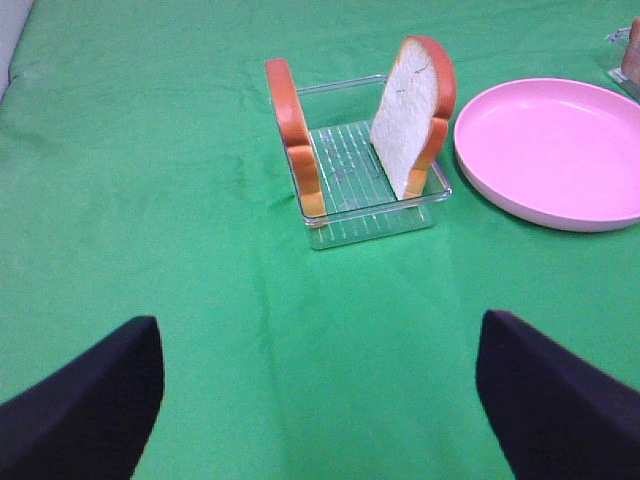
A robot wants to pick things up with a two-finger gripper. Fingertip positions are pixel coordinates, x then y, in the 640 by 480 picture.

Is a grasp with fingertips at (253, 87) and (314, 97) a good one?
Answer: Yes

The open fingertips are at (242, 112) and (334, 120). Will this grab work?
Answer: Yes

